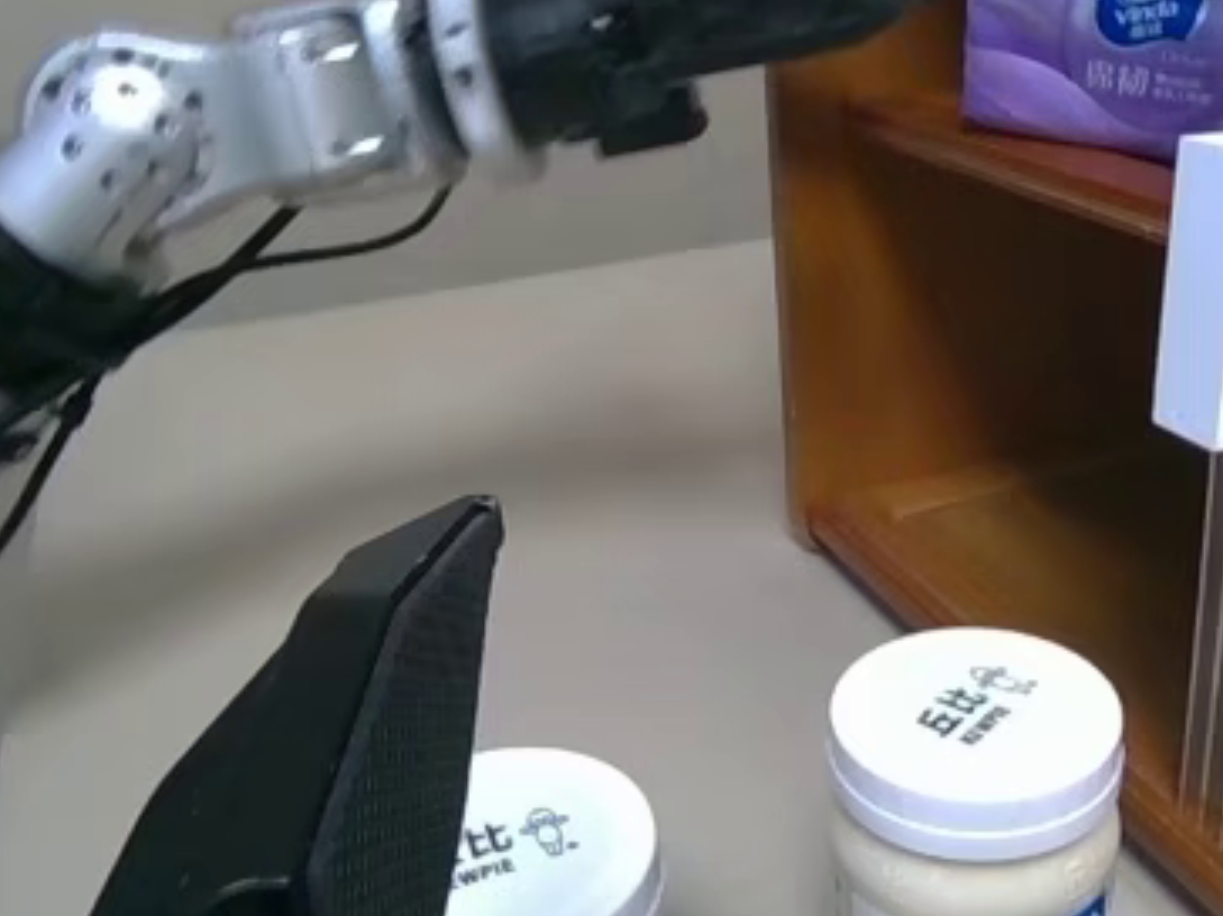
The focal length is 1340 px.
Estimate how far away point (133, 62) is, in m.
0.335
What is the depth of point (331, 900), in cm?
7.0
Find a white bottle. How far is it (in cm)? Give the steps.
Position in the image: (978, 735)
Endpoints: (837, 877), (1113, 877)
Span in pixels = 1113 - 837 = 276 px
True span: about 4.7 cm
Distance = focal length * true span / span in pixels = 1340 * 4.7 / 276 = 22.8 cm
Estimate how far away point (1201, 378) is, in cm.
22.7
